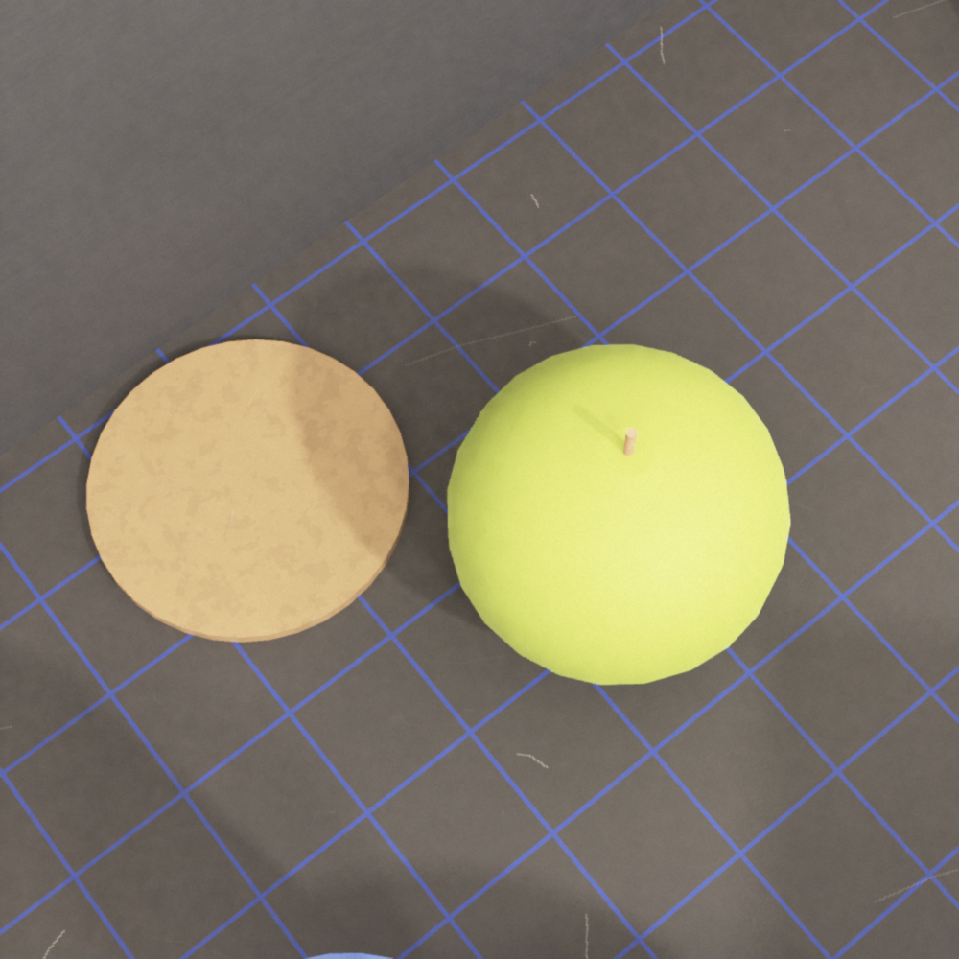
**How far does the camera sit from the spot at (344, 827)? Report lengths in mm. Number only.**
426

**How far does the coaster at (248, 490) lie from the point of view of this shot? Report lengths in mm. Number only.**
457

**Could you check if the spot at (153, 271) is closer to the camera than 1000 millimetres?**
Yes.

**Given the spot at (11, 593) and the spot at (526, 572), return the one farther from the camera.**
spot at (11, 593)

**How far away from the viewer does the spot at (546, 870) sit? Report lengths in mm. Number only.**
421

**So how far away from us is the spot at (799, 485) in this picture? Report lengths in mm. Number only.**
461

